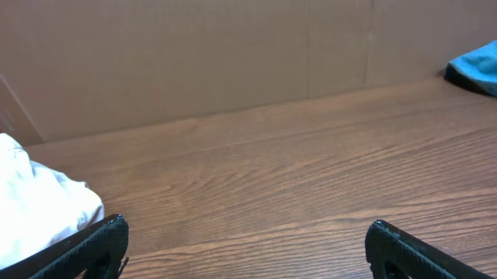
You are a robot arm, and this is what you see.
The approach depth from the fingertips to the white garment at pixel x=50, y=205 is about 13.0 centimeters.
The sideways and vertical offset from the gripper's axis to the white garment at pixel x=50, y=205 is 20.4 centimeters left and 10.2 centimeters down.
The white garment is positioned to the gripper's left.
